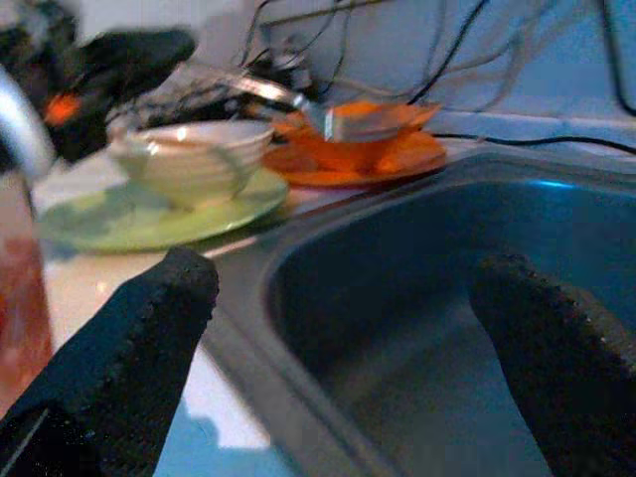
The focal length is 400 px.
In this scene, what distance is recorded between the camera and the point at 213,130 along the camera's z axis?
45.0cm

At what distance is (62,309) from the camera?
26.8cm

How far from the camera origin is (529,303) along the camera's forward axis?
80 mm

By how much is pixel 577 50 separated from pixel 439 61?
17.7cm

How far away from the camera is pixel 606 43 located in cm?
40.3

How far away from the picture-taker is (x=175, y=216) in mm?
381

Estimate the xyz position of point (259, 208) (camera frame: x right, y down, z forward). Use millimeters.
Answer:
(-52, -24, 362)

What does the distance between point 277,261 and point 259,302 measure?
0.05 metres

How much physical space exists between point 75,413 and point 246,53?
0.97m

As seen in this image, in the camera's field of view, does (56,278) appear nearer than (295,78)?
Yes

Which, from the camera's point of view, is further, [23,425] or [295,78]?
[295,78]

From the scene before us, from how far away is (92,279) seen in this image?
0.30m

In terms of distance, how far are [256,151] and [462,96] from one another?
34.9cm

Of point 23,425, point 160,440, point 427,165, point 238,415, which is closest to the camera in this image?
point 23,425

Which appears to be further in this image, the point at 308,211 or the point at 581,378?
the point at 308,211

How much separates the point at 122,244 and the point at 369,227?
215 millimetres

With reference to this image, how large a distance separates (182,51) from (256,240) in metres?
0.15

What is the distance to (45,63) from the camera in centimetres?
21.2

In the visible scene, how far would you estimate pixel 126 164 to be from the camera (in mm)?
347

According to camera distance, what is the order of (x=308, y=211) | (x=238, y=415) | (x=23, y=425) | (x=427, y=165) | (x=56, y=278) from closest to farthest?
1. (x=23, y=425)
2. (x=238, y=415)
3. (x=56, y=278)
4. (x=308, y=211)
5. (x=427, y=165)

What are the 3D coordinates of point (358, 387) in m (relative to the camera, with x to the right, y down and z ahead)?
(0.040, 0.149, 0.388)

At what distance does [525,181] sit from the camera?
41.7 cm

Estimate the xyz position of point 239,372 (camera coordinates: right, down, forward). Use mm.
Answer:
(-38, 68, 196)
